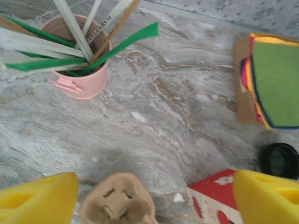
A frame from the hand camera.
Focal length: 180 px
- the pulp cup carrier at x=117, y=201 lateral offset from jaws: 6.5cm left
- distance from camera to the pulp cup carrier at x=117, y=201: 32.3cm
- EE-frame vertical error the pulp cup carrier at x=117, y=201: 20.9cm down
